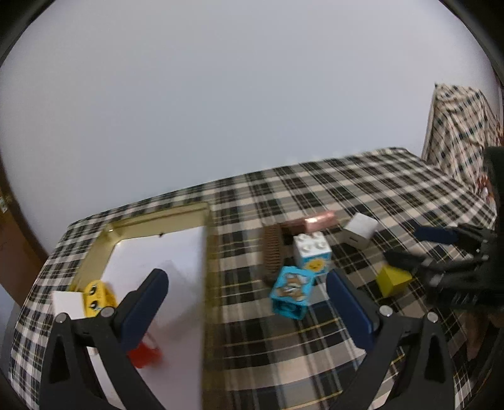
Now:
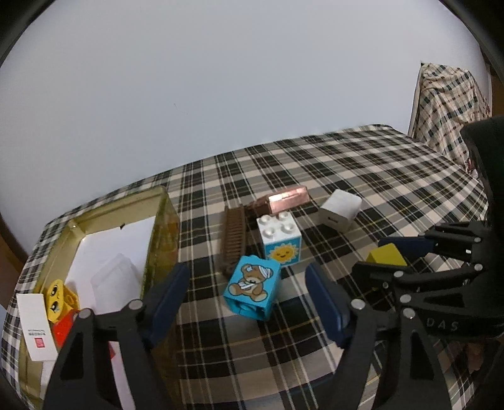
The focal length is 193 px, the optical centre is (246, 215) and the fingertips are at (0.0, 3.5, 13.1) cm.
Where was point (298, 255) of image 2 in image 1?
[326, 267]
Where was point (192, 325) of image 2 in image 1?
[237, 323]
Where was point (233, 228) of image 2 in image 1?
[271, 243]
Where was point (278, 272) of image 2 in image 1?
[312, 279]
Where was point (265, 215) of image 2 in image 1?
[301, 233]
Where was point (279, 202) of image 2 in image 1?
[314, 223]
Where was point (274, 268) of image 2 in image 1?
[310, 276]
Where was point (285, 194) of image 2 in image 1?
[319, 217]
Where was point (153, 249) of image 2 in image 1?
[207, 258]
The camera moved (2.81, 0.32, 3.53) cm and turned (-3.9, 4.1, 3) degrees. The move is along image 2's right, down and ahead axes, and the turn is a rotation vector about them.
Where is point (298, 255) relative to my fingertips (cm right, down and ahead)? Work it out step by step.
Match in image 1: (326, 267)
Lens distortion: too large to triangulate
Depth: about 15.9 cm
Right of the camera: about 4.4 cm
Down from the camera: about 3.4 cm
From the fingertips = (right, down, depth) - fingertips = (4.4, 3.4, 15.9) - (0.0, 3.5, 13.1) = (4.4, -0.1, 2.8) cm
Between the fingers? no
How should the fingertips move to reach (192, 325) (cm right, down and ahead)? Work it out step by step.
Match in image 1: (237, 323)
Lens distortion: too large to triangulate
Depth: about 13.4 cm
Right of the camera: about -4.4 cm
Down from the camera: about 8.8 cm
From the fingertips = (right, down, depth) - fingertips = (-4.4, 8.8, 13.4) - (0.0, 3.5, 13.1) = (-4.4, 5.3, 0.3) cm
Between the fingers? no
